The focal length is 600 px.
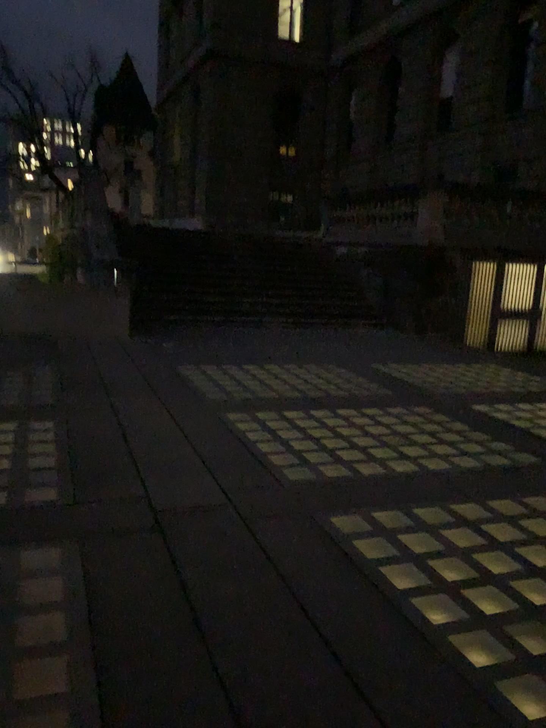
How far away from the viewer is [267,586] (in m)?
2.61

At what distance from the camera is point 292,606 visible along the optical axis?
2471mm

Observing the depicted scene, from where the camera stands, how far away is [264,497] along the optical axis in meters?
3.54

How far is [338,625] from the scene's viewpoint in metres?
2.36

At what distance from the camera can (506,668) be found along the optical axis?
2.19 metres

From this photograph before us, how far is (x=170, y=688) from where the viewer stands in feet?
6.49

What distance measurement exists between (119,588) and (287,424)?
2571 millimetres

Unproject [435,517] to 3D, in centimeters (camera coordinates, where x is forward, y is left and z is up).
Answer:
(341, -93, -92)

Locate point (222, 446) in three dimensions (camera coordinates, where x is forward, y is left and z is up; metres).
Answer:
(4.37, 0.36, -0.66)

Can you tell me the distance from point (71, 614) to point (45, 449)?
6.42ft

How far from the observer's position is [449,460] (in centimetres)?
432

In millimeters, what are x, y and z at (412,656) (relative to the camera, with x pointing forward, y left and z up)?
(2221, -518, -1110)

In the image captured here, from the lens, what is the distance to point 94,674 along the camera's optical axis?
2014 millimetres

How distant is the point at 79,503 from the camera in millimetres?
3295

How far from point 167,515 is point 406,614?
136 cm

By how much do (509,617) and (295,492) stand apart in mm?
1457

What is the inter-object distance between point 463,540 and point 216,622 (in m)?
1.46
